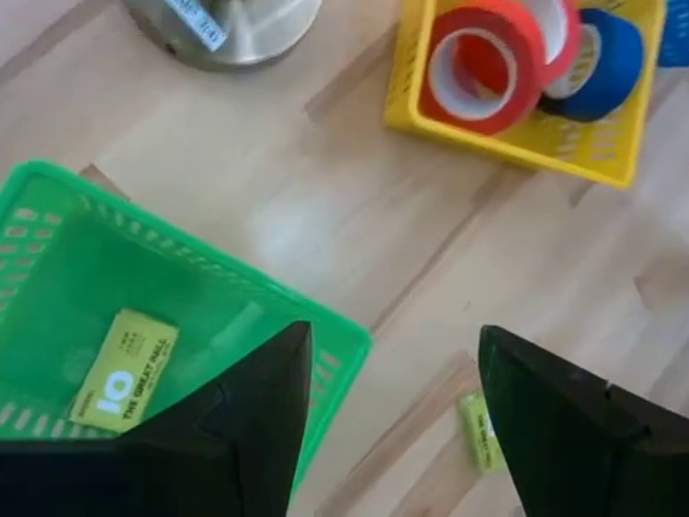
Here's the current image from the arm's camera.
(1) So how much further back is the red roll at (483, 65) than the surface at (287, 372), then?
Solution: Depth difference is 146 millimeters.
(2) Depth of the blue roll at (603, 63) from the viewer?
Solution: Roughly 252 millimeters.
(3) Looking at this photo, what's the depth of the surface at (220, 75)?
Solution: Estimated at 231 millimeters.
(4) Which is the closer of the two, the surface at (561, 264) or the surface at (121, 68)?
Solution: The surface at (121, 68) is the nearer one.
